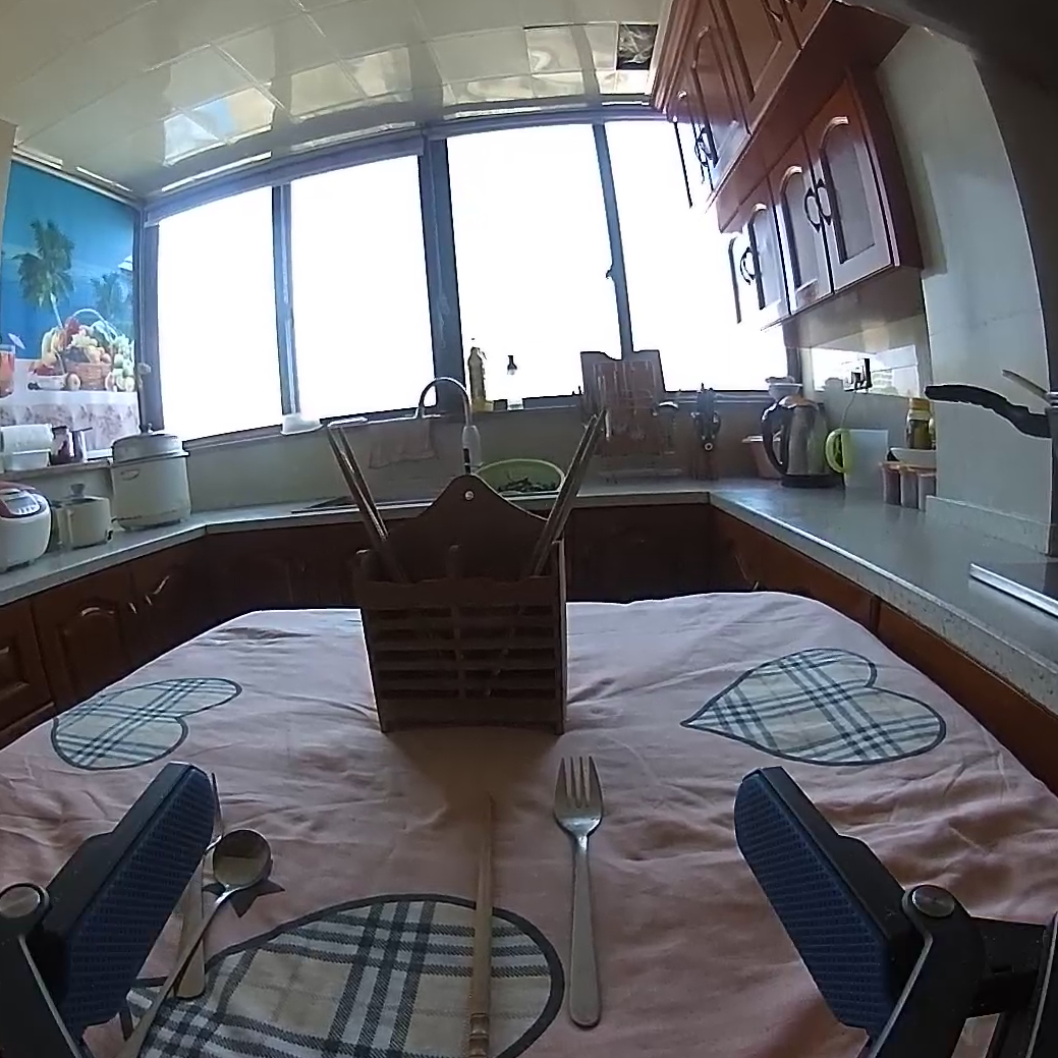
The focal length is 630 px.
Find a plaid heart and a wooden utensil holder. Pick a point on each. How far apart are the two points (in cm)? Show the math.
Plaid heart: at (816, 707), depth ≈ 41.0 cm
Wooden utensil holder: at (459, 652), depth ≈ 44.3 cm
Gap across the image ≈ 26.8 cm
Depth gap = 44.3 - 41.0 = 3.3 cm
Total distance = √(gap across the image² + depth gap²) = √(26.8² + 3.3²) = 27.0 cm
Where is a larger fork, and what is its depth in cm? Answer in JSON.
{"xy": [578, 803], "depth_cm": 34.2}
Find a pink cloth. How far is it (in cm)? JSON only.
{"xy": [714, 1056], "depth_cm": 16.3}
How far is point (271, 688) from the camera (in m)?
0.560
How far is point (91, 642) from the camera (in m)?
1.241
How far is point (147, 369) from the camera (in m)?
2.344
